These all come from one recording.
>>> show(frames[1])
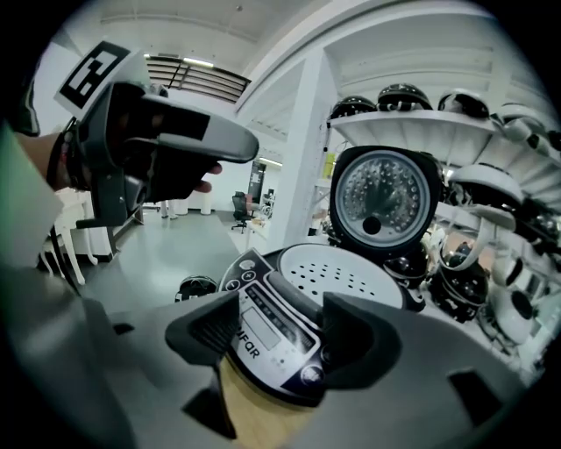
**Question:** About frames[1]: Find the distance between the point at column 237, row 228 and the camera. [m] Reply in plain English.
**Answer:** The photo places the point at column 237, row 228 at a depth of 3.86 m.

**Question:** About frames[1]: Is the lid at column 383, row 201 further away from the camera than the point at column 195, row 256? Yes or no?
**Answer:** No

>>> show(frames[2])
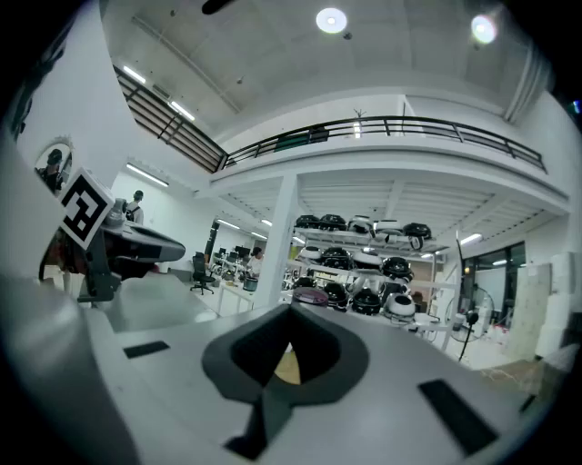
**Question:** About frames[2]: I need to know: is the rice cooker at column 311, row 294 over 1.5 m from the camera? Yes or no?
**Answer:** No

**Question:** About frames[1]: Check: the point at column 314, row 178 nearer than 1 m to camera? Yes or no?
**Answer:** Yes

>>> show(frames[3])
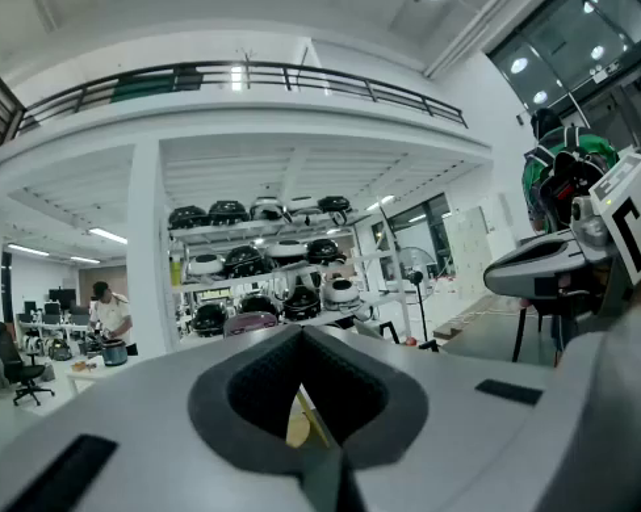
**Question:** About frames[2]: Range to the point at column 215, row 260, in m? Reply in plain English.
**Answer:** The point at column 215, row 260 is at a depth of 6.06 m.

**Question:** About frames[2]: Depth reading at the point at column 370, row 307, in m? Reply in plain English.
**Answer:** The estimated depth of the point at column 370, row 307 from the camera is 1.18 m.

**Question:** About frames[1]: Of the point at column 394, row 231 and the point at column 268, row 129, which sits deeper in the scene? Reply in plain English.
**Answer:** Ranking the point at column 394, row 231 and the point at column 268, row 129 by depth, the farther comes out as the point at column 268, row 129.

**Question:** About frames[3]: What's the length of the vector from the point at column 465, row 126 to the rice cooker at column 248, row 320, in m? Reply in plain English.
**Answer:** The direct distance between the point at column 465, row 126 and the rice cooker at column 248, row 320 works out to 5.02 m.

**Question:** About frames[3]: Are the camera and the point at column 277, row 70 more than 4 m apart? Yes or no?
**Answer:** No

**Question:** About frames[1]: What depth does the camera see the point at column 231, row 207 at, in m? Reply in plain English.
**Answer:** The depth of the point at column 231, row 207 is 4.24 m.

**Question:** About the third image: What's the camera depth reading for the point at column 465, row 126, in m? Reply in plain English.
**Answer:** Relative to the camera, the point at column 465, row 126 sits at a depth of 3.17 m.

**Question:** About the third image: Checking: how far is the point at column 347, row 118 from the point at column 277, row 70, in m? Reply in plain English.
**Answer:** Between the point at column 347, row 118 and the point at column 277, row 70, the distance is 1.23 m.

